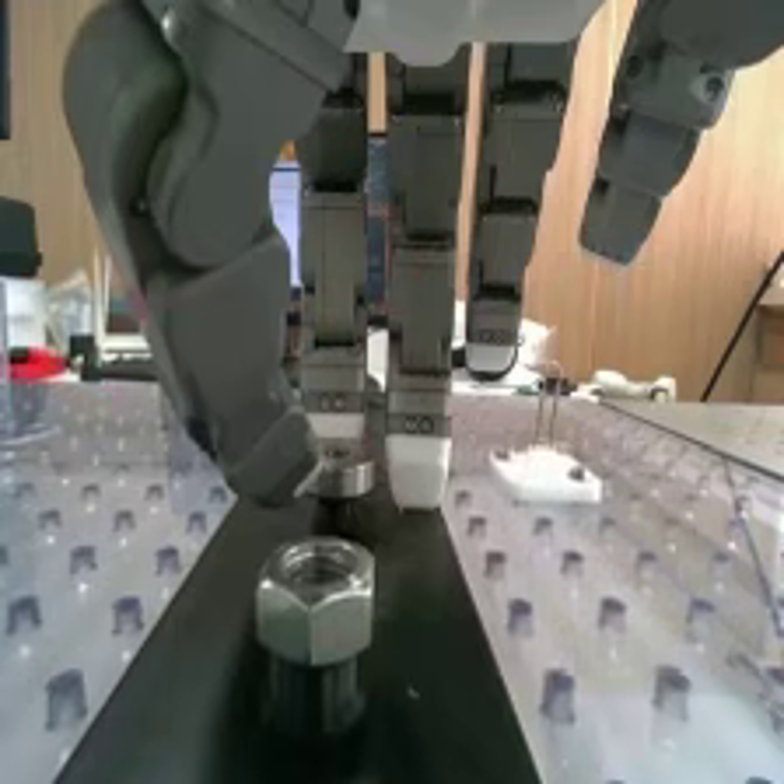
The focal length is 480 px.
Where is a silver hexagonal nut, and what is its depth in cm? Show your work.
Position in the image: (313, 596)
Endpoints: (257, 603), (372, 603)
Size in the image = 372 - 257 = 115 px
Actual size ~ 1.8 cm
Depth = focal length * actual size / size in the image = 480 * 1.8 / 115 = 7.5 cm
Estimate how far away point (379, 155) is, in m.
1.01
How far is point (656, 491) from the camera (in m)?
0.21
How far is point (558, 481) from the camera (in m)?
0.19
